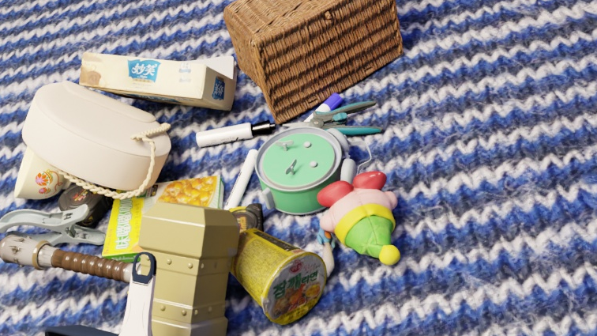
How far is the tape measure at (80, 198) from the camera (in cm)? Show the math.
Endpoints: (59, 197), (104, 214)
Real size ≈ 7.5 cm
Apparent size = sqrt((104 - 59)^2 + (214 - 197)^2) = 48 px
Focal length ≈ 720 px
Distance = focal length * real size / apparent size = 720 * 7.5 / 48 = 112.5 cm
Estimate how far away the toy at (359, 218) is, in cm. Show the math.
Endpoints: (381, 171), (381, 263)
Real size ≈ 11.8 cm
Apparent size = 263 - 171 = 92 px
Distance = focal length * real size / apparent size = 720 * 11.8 / 92 = 92.3 cm
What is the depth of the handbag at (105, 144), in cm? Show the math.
Endpoints: (27, 111), (163, 166)
Real size ≈ 21.9 cm
Apparent size = sqrt((163 - 27)^2 + (166 - 111)^2) = 147 px
Distance = focal length * real size / apparent size = 720 * 21.9 / 147 = 107.3 cm
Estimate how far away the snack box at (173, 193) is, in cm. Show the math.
Endpoints: (101, 253), (223, 182)
Real size ≈ 20.6 cm
Apparent size = sqrt((223 - 101)^2 + (253 - 182)^2) = 141 px
Distance = focal length * real size / apparent size = 720 * 20.6 / 141 = 105.2 cm
